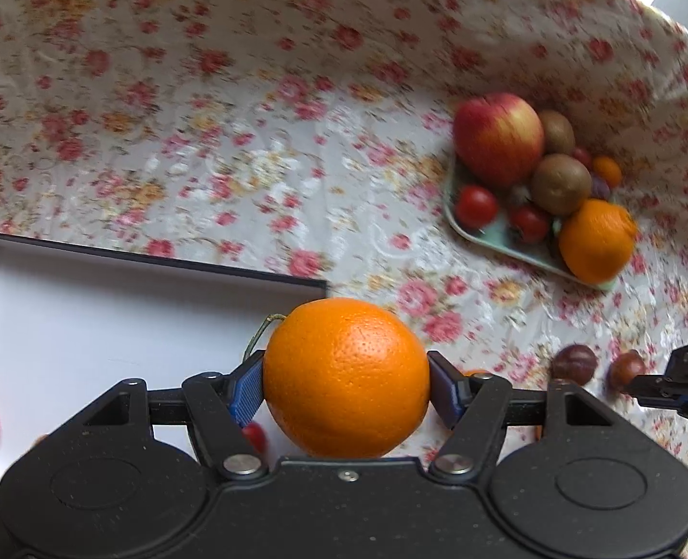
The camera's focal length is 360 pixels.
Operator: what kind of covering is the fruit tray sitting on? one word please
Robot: tablecloth
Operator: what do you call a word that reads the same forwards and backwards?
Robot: a palindrome
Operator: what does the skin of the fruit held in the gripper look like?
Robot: shiny, dimpled orange peel
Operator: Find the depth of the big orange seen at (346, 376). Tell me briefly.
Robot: The big orange seen at (346, 376) has a depth from the camera of 0.107 metres.
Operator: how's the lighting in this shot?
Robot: it's fairly dim and uneven, with a brighter spot at the top right corner.
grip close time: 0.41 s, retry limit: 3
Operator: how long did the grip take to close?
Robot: the grip took 0.41 s to close.
